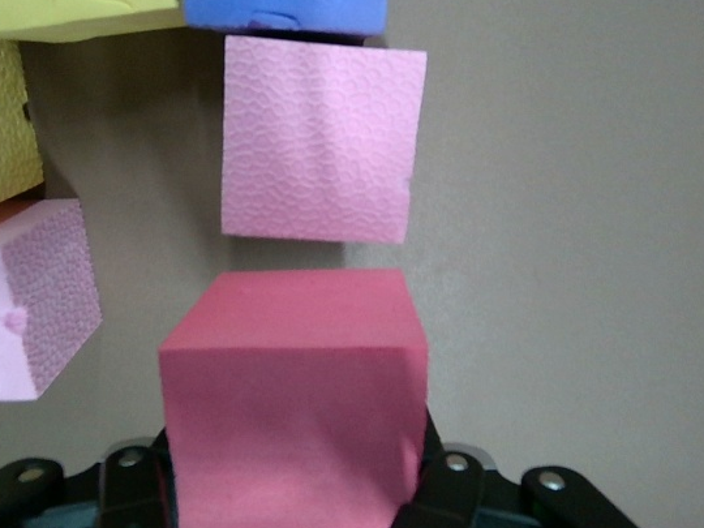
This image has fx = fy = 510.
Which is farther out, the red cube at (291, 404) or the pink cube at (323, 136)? pink cube
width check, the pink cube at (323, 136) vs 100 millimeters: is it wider No
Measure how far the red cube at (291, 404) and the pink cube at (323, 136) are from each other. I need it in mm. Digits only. 81
